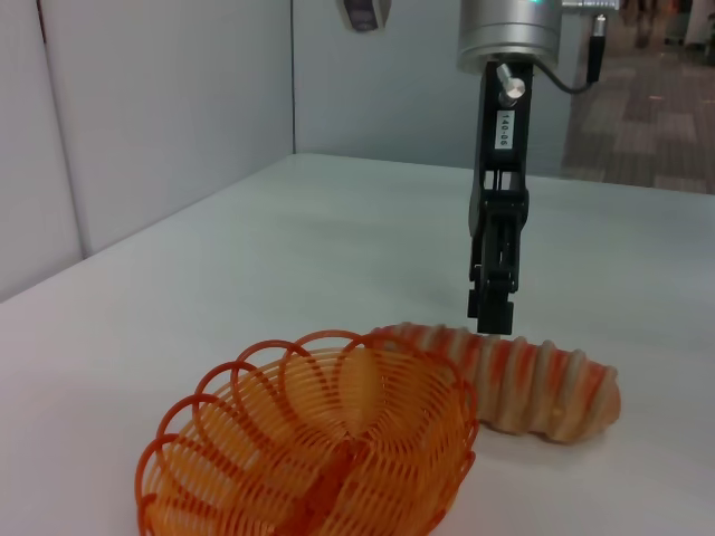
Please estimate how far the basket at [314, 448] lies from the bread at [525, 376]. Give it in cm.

11.7 cm

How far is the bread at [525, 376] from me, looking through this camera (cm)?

36.1 cm

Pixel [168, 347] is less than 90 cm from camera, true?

Yes

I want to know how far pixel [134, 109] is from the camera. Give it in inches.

23.9 in

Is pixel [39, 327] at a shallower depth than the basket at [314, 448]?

No

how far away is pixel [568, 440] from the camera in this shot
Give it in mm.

356 mm

